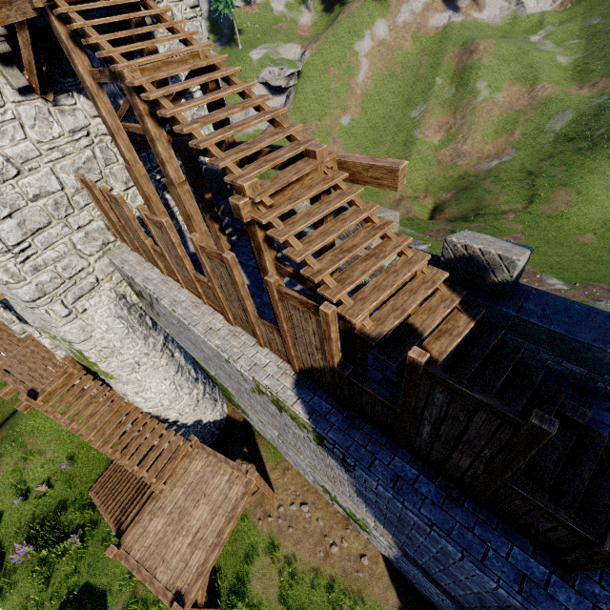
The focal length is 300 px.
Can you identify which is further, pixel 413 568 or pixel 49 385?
pixel 49 385

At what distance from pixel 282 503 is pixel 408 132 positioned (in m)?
52.7

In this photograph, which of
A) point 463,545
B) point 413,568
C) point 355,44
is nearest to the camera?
point 463,545

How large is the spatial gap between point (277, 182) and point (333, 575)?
1372 cm

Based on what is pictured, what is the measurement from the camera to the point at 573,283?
79.0ft

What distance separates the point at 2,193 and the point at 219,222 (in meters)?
4.99

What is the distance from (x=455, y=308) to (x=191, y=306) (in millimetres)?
5558

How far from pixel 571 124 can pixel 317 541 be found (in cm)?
5395

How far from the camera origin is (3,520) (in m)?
13.8

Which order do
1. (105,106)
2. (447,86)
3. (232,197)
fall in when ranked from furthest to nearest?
(447,86)
(105,106)
(232,197)

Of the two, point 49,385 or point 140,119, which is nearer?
point 140,119

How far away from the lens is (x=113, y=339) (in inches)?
388

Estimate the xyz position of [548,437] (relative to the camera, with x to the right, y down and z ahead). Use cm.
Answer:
(182, 99, 228)

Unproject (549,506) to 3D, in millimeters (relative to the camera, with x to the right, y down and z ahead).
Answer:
(2311, 1905, 2883)

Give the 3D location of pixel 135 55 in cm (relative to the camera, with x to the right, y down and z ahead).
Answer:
(-492, -725, 888)

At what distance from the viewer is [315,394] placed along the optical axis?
16.9 feet

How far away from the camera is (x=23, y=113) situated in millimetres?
7082

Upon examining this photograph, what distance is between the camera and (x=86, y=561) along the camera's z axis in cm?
1270

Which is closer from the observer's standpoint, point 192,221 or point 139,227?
point 192,221

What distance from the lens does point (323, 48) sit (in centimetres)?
5234

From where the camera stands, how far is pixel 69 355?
11859 mm

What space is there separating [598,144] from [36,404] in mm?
54773

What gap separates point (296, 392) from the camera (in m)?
5.21
